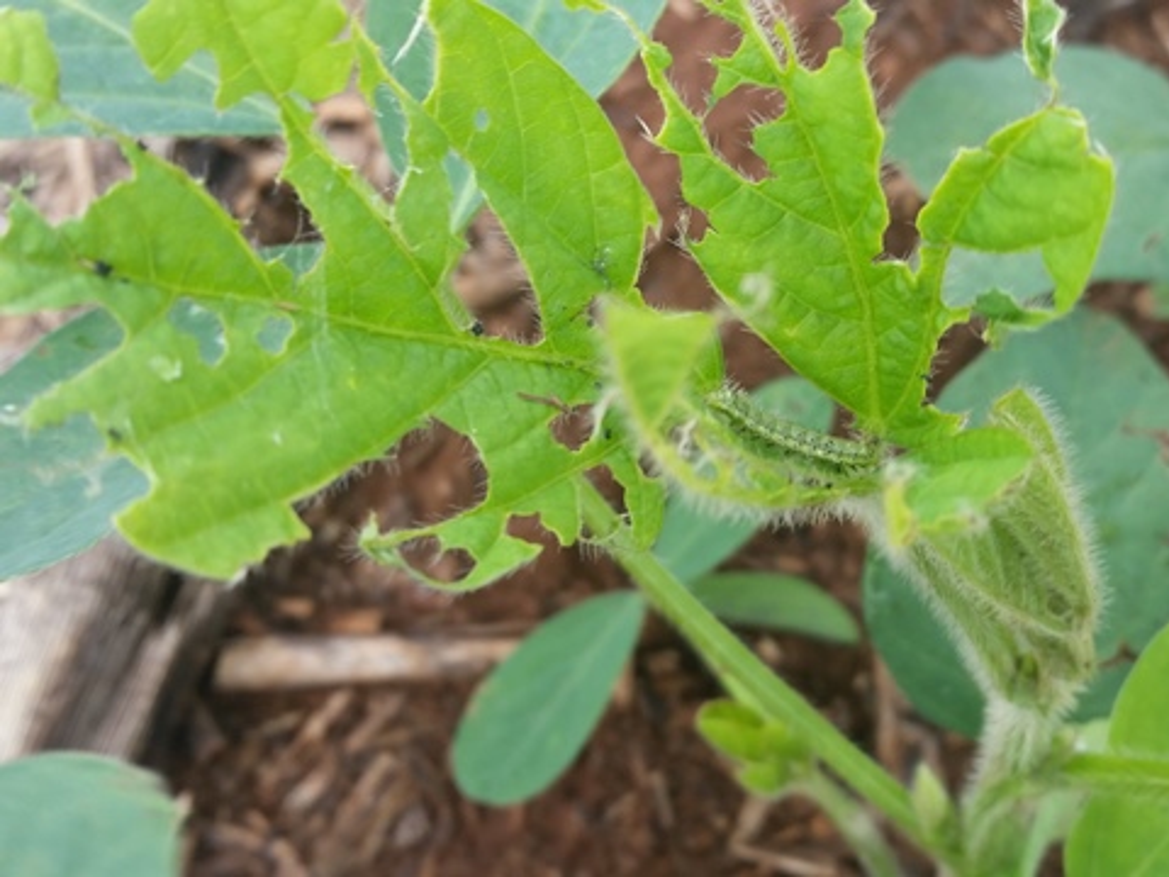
### The chewed leaf at x=1028, y=198: more than 620 mm from the lens or not? Return a boolean.
false

### Find the distance between the green caterpillar and the camera. I need it in millimetres. Leave out the unit.
263

### depth check: the plant stem at x=751, y=676 beyond the small stick on ground at x=351, y=661? Return a boolean.
false

